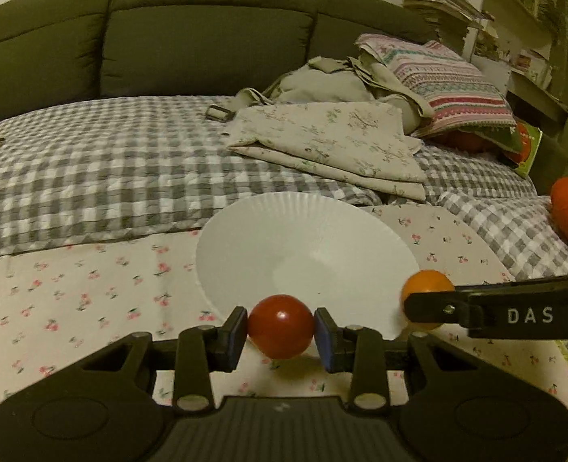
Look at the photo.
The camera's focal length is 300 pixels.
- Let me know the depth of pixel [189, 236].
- 12.7 inches.
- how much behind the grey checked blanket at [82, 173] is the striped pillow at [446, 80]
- 9.1 inches.
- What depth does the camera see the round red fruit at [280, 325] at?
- 5.6 inches.
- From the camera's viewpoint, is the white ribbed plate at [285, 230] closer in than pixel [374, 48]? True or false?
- True.
